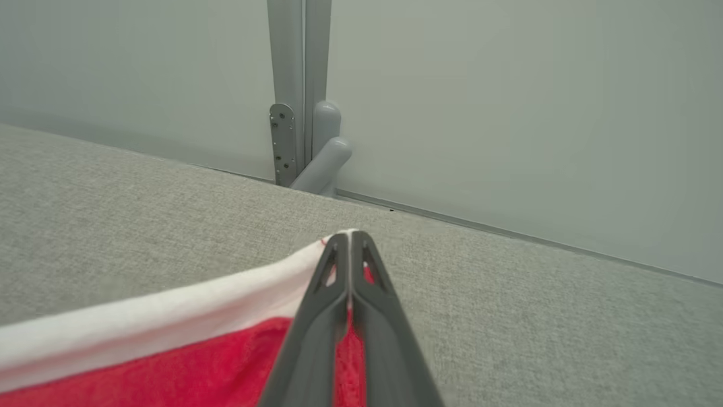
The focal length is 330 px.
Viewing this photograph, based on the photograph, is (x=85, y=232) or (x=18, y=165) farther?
(x=18, y=165)

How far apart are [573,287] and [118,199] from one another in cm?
26.6

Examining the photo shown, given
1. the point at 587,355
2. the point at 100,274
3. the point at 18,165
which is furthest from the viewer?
the point at 18,165

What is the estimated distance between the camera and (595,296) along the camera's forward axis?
0.635 ft

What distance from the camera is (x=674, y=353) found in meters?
0.17

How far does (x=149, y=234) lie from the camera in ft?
0.54

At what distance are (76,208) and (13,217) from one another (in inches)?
1.13

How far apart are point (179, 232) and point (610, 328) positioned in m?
0.23

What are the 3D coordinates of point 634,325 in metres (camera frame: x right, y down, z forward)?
(0.147, 0.066, 0.183)

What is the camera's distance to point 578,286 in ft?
0.65

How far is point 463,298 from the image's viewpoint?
0.570ft

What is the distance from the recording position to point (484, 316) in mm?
168

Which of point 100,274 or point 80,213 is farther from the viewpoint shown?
point 80,213

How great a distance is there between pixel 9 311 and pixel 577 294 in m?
0.28

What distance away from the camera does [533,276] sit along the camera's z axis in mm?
196

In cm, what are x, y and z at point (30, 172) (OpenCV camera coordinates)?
(-20.3, -1.9, 18.5)

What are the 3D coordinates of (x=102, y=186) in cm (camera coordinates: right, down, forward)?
(-15.6, -1.1, 18.8)

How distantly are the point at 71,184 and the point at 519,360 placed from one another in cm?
26.1

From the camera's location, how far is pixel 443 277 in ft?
0.60

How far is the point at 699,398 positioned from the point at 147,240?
0.28 metres

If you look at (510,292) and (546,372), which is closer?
(546,372)

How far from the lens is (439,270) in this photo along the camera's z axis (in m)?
0.19

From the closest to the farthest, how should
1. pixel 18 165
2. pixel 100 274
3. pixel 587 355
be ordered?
pixel 100 274
pixel 587 355
pixel 18 165
